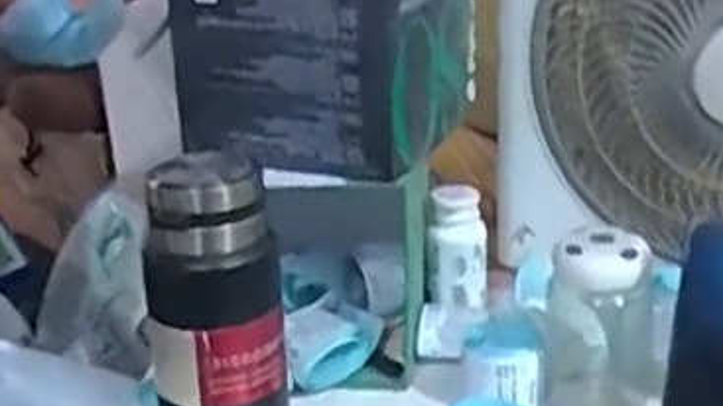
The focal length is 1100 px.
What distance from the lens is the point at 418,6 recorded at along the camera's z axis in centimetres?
74.4

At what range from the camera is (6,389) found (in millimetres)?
980

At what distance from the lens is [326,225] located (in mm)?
816

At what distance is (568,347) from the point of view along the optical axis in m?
0.771

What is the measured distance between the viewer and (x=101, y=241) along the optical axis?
145.2cm

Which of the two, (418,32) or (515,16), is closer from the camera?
(418,32)

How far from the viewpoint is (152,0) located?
40.95 inches

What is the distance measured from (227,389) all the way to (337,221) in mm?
194

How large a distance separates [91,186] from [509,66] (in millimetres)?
841

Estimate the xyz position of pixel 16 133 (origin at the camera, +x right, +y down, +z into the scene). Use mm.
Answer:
(-533, -108, 1717)

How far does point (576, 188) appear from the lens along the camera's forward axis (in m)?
0.907

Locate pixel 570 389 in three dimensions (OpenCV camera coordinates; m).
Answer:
(0.151, 0.135, 0.793)

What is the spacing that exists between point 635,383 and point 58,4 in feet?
1.800

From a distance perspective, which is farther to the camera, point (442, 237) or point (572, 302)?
point (442, 237)

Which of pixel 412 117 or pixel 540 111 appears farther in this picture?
pixel 540 111

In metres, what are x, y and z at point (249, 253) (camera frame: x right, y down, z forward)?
(-0.065, 0.029, 0.641)

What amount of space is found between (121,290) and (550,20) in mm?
771

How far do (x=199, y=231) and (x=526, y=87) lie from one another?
1.155 ft

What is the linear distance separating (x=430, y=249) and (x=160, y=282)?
280 mm

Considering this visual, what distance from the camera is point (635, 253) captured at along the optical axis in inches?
27.64

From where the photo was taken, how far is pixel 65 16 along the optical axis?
0.940 meters
